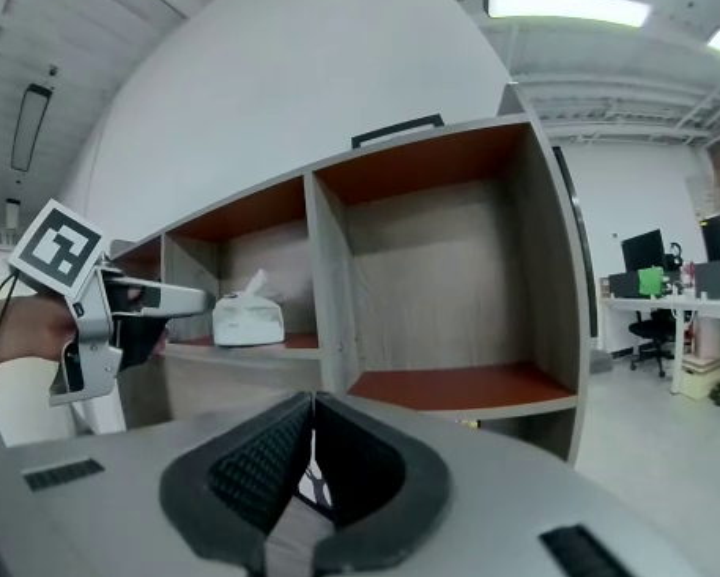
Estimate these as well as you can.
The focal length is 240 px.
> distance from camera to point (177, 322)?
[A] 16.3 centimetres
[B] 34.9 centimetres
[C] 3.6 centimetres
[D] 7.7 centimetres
[B]
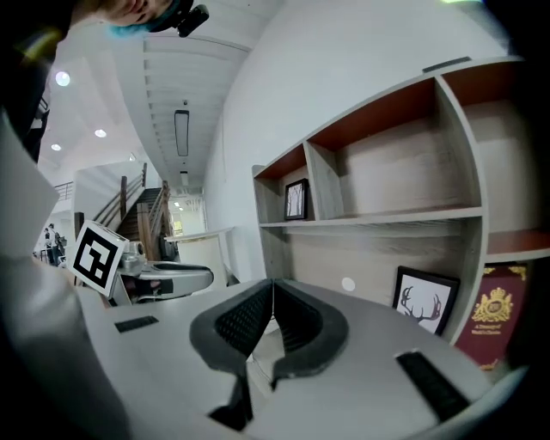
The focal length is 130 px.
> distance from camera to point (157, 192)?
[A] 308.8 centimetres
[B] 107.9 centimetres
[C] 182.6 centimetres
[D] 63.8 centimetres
[A]
